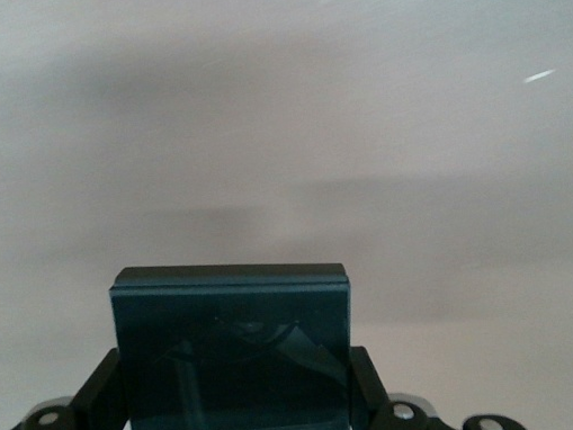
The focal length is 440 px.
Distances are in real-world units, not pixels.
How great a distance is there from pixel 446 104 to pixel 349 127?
4.4cm

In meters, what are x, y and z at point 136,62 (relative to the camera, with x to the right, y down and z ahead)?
(-0.068, -0.069, 0.192)

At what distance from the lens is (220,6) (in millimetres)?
182

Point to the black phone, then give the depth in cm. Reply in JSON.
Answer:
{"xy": [231, 348], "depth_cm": 13.0}

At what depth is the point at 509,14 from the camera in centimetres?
18.1

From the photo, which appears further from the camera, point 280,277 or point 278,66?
point 278,66

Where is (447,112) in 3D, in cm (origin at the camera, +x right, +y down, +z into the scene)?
(7.3, -4.7, 19.8)

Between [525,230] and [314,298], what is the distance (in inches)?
5.75

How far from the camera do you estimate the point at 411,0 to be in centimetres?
18.0

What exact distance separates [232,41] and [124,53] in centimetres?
5.0

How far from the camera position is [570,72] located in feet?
0.624

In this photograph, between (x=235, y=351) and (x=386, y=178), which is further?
(x=386, y=178)

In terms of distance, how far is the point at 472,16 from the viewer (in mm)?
182

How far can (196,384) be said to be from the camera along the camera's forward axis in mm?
133

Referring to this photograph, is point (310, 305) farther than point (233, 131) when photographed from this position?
No

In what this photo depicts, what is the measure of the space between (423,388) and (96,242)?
206 millimetres

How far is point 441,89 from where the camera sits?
194 mm

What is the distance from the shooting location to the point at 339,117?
0.200m
